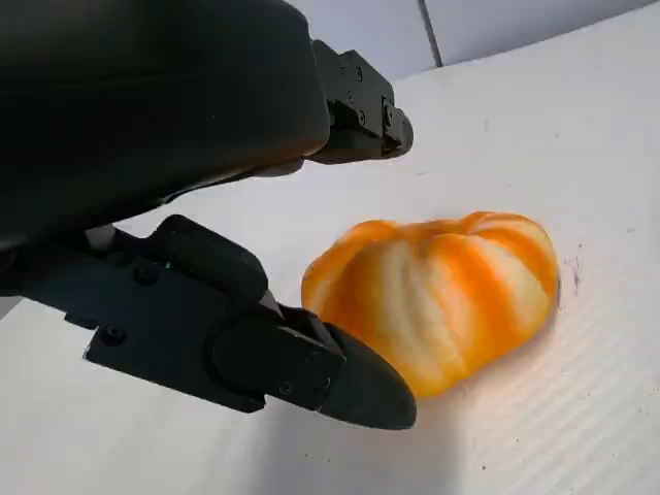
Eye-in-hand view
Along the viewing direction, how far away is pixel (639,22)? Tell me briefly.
Roughly 321 millimetres.
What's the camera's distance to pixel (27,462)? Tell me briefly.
Depth: 239 millimetres.
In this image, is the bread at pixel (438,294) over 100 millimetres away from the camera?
Yes
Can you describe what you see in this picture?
My black gripper is reaching over a white surface towards a puffy, orange-and-cream striped object that looks like a bread roll or a soft toy bun.
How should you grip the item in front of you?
Close the fingers gently around its sides, since it looks soft and could get squashed.
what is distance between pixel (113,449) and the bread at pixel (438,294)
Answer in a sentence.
My estimate is 196 millimetres.
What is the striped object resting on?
A white surface
